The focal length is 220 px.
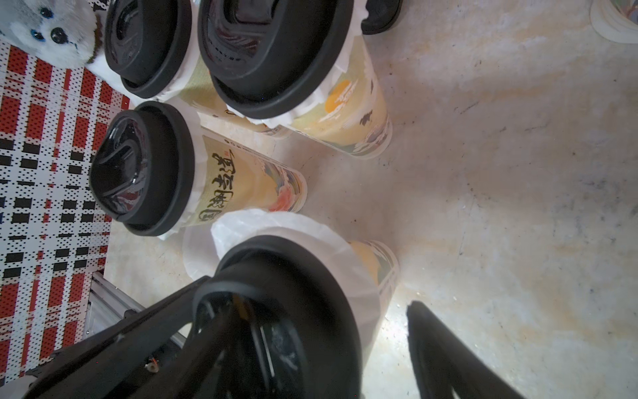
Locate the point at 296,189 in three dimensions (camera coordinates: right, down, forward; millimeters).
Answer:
(-30, -8, 277)

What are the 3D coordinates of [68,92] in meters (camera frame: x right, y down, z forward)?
(-0.590, -0.224, 0.519)

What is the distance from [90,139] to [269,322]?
2.495ft

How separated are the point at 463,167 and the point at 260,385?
0.226m

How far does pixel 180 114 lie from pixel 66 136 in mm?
636

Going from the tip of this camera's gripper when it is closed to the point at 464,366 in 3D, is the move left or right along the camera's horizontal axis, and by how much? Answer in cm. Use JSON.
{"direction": "right", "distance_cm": 3.9}

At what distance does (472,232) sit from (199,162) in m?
0.237

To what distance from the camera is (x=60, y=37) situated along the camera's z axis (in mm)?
334

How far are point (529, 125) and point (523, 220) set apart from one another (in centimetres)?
7.8

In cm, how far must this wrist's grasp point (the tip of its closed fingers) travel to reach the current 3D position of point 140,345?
8.7

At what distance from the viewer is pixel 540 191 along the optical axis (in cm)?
18.8

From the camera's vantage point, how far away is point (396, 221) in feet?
0.784

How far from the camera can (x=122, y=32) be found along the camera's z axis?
159 mm

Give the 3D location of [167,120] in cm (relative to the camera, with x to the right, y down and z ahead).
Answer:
(-9.9, -4.5, 14.3)

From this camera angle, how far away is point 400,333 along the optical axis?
0.231m

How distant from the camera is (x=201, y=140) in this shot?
0.158 metres

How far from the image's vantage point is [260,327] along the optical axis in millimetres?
79

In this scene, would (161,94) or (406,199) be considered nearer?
(161,94)

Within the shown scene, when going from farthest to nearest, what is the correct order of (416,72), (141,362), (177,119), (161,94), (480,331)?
(416,72) > (480,331) > (161,94) > (177,119) > (141,362)

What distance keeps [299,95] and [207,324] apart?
0.096 metres

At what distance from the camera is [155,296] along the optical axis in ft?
1.432

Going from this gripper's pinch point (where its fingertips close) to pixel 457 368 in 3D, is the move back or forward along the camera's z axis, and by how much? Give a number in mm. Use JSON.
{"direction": "back", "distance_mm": 33}

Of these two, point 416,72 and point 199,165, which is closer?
point 199,165

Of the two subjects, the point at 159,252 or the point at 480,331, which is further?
the point at 159,252

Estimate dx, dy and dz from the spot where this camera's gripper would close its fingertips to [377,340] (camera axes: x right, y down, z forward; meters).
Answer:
(0.060, 0.094, 0.146)

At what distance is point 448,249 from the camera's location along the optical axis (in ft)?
0.708

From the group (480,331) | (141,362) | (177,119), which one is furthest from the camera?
(480,331)
